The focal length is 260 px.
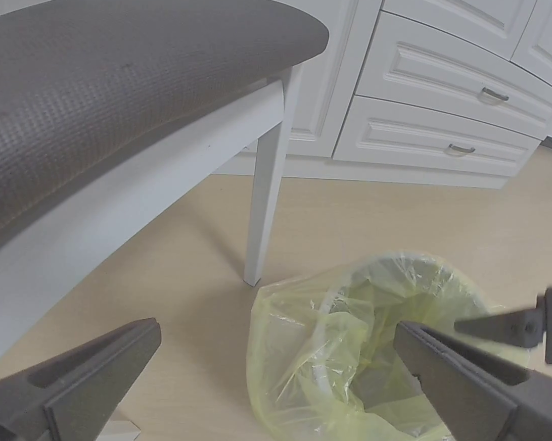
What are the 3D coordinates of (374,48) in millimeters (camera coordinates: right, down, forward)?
(196, -337, 433)

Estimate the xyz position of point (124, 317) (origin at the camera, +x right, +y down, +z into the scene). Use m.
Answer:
(-0.268, 0.177, 0.416)

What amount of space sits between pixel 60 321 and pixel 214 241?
1.115 ft

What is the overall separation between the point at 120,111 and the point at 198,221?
51.9cm

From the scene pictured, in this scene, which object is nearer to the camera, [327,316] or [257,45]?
[257,45]

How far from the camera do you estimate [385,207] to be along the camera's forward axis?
27.20 inches

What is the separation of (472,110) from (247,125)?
691mm

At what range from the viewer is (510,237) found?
69.2cm

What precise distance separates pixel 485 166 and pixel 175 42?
99.8 cm

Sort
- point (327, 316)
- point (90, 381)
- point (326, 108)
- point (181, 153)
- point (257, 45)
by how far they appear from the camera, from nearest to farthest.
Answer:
1. point (90, 381)
2. point (257, 45)
3. point (181, 153)
4. point (327, 316)
5. point (326, 108)

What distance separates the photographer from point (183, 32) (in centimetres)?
9.6

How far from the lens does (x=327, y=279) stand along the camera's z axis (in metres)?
0.267

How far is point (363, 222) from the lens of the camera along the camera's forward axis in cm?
64.8

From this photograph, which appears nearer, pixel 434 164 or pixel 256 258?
pixel 256 258

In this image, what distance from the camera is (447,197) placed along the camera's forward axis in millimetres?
769

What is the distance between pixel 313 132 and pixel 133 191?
527 mm

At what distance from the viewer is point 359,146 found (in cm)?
63.0

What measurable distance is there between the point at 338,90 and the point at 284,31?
1.398ft

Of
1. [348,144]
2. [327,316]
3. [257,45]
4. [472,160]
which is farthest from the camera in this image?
[472,160]

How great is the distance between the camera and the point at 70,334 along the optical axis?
37.1cm

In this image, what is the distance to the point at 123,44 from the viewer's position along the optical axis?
0.259 feet

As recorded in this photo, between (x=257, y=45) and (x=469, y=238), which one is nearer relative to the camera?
(x=257, y=45)

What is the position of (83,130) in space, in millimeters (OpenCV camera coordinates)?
(-59, -27, 66)
